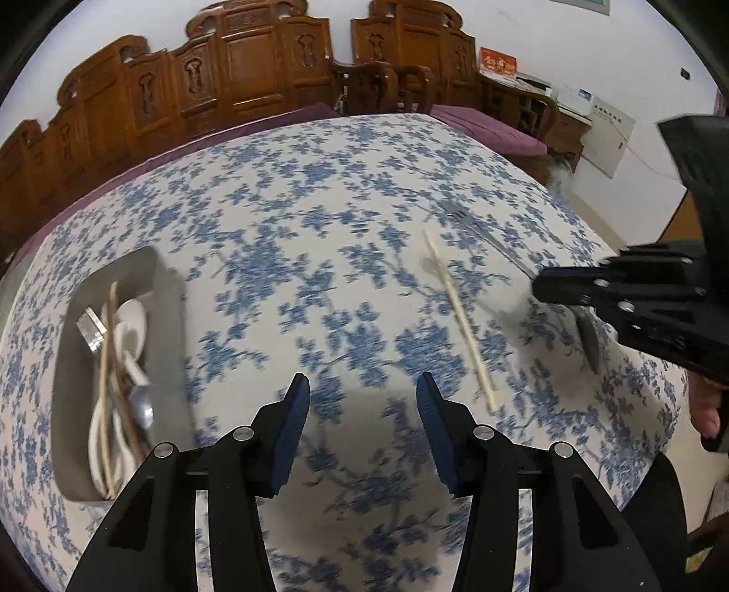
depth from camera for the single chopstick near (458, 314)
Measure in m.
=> 0.222 m
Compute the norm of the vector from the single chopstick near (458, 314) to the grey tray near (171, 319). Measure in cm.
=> 23.5 cm
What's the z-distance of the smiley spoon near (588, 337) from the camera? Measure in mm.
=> 205 mm
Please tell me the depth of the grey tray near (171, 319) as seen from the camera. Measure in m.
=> 0.186 m
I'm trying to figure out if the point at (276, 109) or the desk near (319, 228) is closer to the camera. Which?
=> The desk near (319, 228)
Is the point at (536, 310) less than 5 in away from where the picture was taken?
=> No
